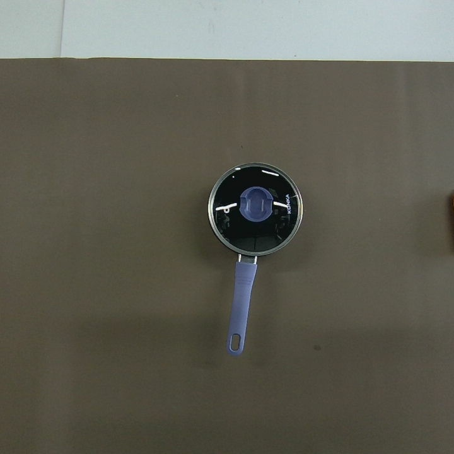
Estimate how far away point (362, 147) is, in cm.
90.7
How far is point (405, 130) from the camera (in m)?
0.916
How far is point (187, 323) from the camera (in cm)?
85.3
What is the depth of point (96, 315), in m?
0.853
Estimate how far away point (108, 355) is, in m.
0.846
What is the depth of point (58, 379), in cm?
82.6
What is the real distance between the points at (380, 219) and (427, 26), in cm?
44.5
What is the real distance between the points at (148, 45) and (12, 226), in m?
0.474
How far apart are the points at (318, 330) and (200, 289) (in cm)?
24.7
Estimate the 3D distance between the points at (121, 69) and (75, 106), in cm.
12.6
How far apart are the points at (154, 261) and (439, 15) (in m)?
0.823
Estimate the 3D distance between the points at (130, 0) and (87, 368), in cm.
78.2
